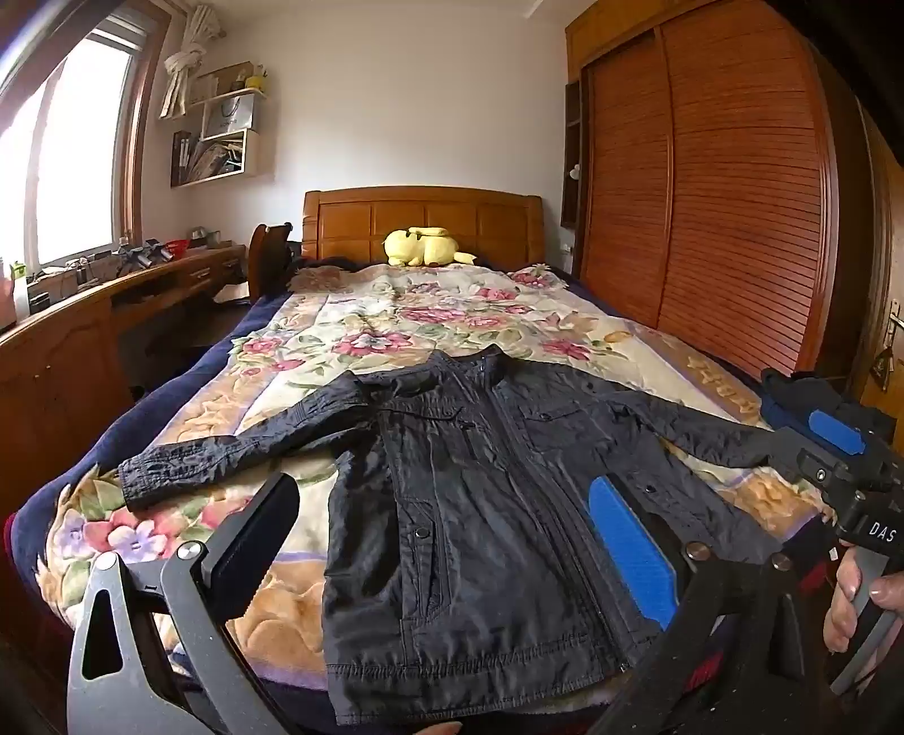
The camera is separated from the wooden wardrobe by 0.71 meters.
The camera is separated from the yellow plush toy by 1.59 meters.
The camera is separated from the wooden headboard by 1.80 meters.
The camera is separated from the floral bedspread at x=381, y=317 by 1.06 meters.
